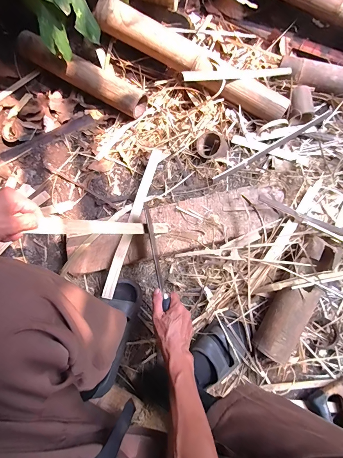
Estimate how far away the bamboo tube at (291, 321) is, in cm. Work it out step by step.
Edges: (315, 287), (275, 362)
Actual size ≈ 19.2 cm
Apparent size = √((315 − 275)² + (362 − 287)²) = 85 px
Focal length ≈ 270 px
Depth = focal length × actual size / apparent size = 270 × 19.2 / 85 = 61.0 cm
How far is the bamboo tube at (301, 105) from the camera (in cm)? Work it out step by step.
Edges: (302, 85), (302, 124)
Actual size ≈ 11.1 cm
Apparent size = 124 − 85 = 39 px
Depth = focal length × actual size / apparent size = 270 × 11.1 / 39 = 76.8 cm
